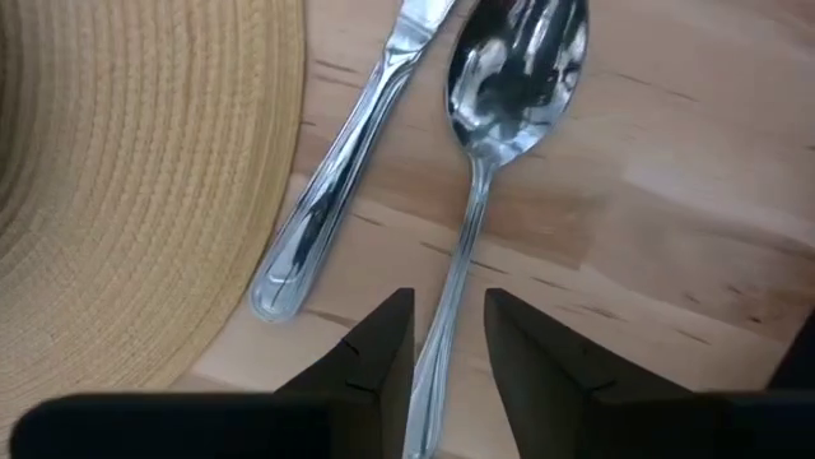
Reading the photo as a north-up map, which of the knife at (344, 166) or the spoon at (510, 78) would you reach first when walking in from its southern edge? -> The knife.
Putting the spoon at (510, 78) into the spot the knife at (344, 166) currently occupies means moving it which way in the image, right or left? -> Left.
Would shifting the spoon at (510, 78) a little to the left in the picture bring it closer to the knife at (344, 166) there? -> Yes.
